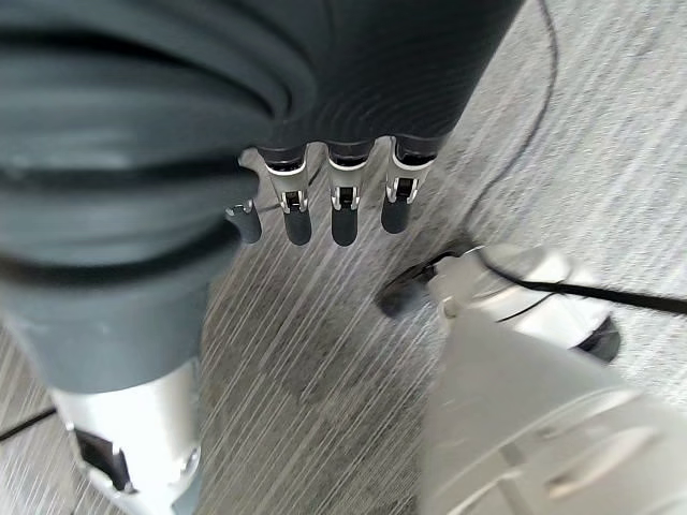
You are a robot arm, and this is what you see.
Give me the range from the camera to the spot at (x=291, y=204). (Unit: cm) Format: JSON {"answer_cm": 17.0}
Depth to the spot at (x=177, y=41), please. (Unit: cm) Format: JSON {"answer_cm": 4.0}
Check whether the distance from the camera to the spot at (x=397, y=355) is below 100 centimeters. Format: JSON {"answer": true}
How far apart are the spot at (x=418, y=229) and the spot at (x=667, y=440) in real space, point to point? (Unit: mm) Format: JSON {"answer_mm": 488}
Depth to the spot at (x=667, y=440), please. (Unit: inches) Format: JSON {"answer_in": 5.0}
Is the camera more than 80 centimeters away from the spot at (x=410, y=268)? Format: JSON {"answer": false}
